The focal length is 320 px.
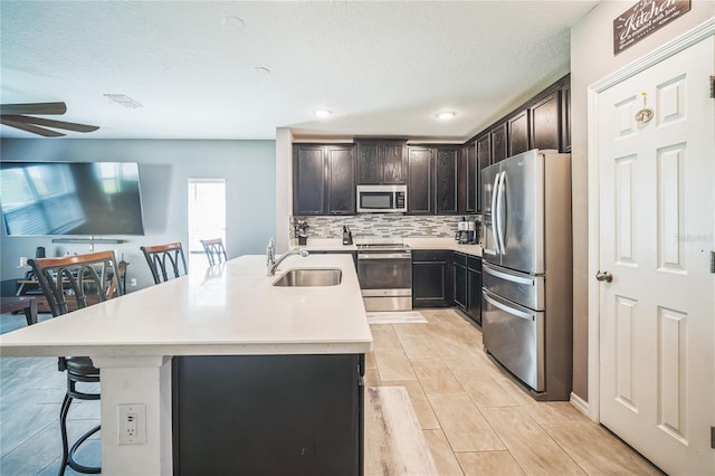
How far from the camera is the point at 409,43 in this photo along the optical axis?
232cm

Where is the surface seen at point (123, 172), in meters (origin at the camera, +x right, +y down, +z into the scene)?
(-3.47, -0.97, 4.75)

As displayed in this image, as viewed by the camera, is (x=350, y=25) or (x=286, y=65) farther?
(x=286, y=65)

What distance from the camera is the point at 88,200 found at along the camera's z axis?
15.7 feet

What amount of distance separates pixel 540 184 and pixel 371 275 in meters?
2.69

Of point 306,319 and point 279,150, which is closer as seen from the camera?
point 306,319

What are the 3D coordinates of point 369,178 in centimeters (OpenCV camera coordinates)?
(18, -90, 481)

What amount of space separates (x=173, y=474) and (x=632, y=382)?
2155 mm

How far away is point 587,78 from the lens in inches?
78.8

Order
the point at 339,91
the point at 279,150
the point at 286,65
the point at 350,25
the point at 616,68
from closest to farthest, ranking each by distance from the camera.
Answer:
the point at 616,68 < the point at 350,25 < the point at 286,65 < the point at 339,91 < the point at 279,150

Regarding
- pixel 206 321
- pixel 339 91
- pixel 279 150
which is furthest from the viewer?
pixel 279 150

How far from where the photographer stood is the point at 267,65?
2.66 m

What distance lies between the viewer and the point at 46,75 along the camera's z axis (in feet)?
9.20

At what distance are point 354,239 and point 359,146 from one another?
143cm

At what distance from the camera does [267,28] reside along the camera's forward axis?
2160mm

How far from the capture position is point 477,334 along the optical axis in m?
3.56

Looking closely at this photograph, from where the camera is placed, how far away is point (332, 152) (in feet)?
15.7

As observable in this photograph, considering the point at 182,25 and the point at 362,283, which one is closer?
the point at 182,25

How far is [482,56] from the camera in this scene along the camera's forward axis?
253 centimetres

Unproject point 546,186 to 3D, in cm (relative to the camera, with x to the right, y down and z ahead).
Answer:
(128, -35, 216)

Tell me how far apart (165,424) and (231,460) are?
0.25 m

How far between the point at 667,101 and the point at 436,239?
3780 mm

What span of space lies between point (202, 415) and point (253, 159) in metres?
4.55
